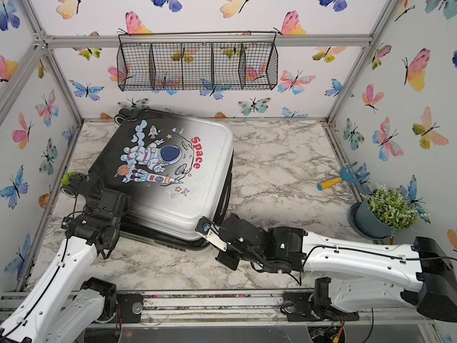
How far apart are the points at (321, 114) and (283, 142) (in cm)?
26.8
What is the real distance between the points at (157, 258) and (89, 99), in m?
0.744
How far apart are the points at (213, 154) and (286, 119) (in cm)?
59.4
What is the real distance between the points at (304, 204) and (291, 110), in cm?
47.5
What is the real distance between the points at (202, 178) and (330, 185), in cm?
55.3
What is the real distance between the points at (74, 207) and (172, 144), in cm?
33.4
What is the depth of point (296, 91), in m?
1.163
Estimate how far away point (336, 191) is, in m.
0.995
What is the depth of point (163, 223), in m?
0.714
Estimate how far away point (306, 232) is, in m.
0.527
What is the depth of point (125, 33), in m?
0.954
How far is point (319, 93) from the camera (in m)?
1.164
